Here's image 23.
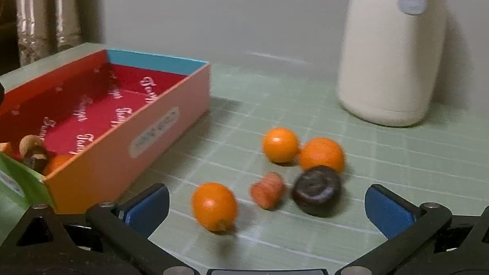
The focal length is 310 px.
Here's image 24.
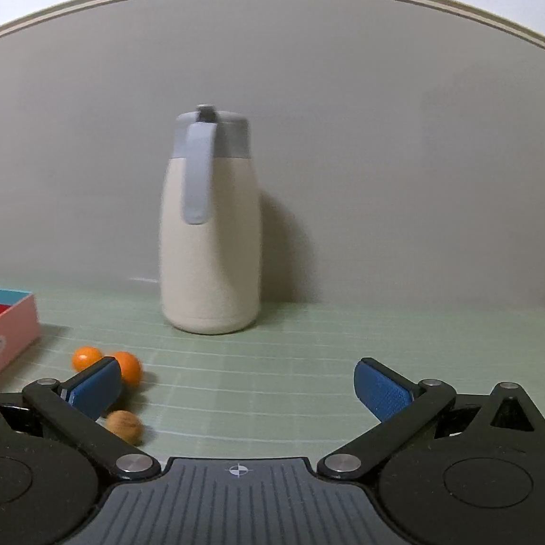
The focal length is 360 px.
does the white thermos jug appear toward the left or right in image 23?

right

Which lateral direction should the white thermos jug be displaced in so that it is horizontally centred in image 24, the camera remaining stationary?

right

